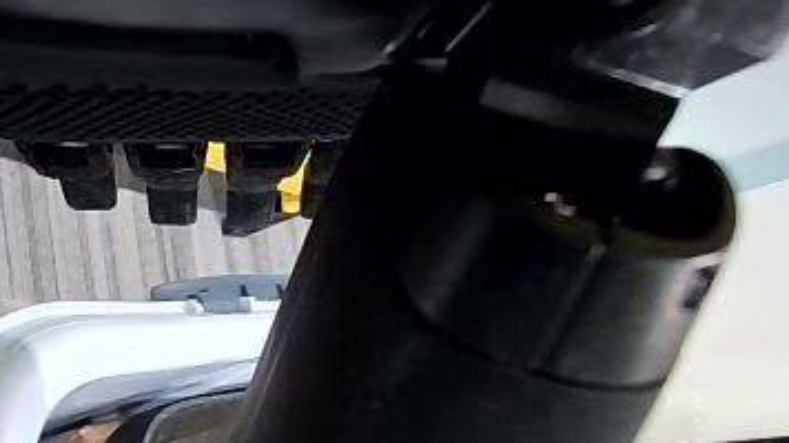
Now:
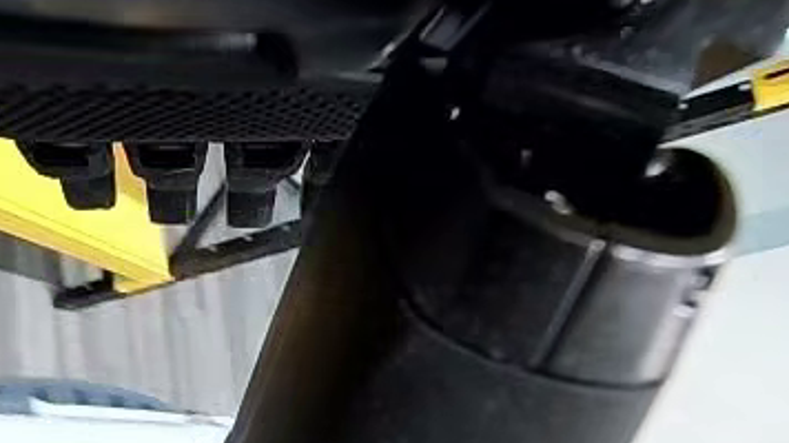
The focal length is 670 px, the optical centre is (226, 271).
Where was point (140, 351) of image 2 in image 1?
hidden
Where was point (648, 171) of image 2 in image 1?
on the gripper
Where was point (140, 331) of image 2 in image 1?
hidden
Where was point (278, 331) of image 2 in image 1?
on the gripper
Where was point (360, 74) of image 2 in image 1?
on the gripper
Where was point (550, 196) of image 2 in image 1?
on the gripper
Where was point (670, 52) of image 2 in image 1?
on the gripper
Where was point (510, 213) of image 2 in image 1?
on the gripper
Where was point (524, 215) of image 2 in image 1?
on the gripper
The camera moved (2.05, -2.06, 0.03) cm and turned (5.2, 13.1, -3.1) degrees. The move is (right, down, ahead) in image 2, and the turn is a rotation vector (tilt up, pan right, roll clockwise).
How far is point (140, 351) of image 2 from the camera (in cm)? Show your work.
In image 1: hidden, so can't triangulate
Estimated depth ≈ 116.5 cm
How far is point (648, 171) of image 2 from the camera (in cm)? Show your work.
In image 1: it moves with the camera, so can't triangulate
Estimated depth ≈ 6.7 cm
